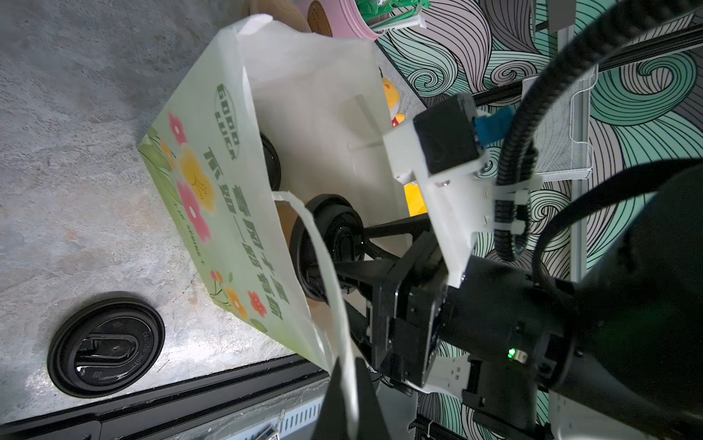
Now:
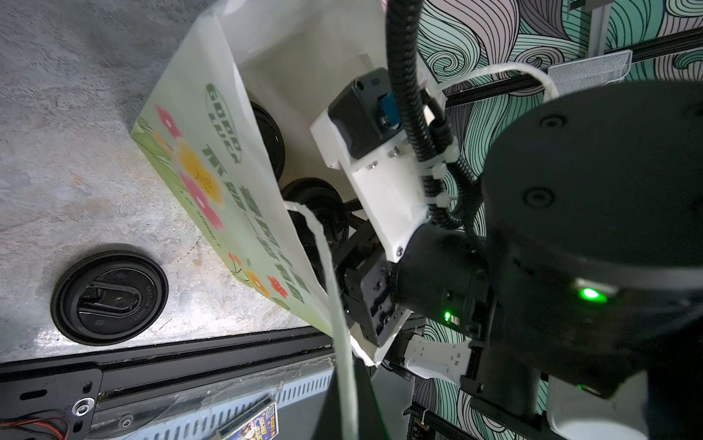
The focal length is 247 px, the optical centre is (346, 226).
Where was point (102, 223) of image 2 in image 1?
[96, 274]
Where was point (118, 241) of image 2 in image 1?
[112, 289]
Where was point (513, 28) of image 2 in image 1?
[486, 45]
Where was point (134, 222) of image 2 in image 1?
[128, 268]
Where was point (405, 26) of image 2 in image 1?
moved
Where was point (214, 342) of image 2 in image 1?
[212, 378]
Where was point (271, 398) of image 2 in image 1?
[273, 429]
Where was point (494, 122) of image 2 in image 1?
hidden
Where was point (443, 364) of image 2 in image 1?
[445, 378]
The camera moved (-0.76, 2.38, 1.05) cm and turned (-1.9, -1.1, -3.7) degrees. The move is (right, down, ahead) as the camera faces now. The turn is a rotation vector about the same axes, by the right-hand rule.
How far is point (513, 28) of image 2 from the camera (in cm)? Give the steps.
In image 1: (486, 45)
Lens distortion: small, but non-square pixels can throw off triangulation
Depth: about 64.4 cm
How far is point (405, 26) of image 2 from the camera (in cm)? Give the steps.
In image 1: it moved, so can't triangulate
Depth: about 7.3 cm
